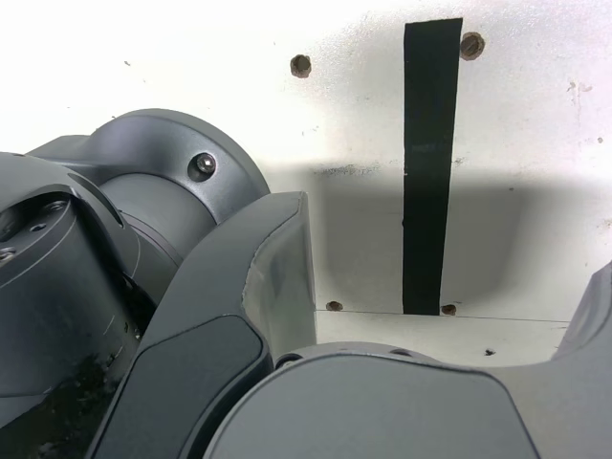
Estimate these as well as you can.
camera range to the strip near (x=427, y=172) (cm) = 16.6
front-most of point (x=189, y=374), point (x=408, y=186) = point (x=189, y=374)
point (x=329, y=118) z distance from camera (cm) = 16.0
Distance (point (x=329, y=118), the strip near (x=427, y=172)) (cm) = 5.0
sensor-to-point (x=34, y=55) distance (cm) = 16.9
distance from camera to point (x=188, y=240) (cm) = 15.4
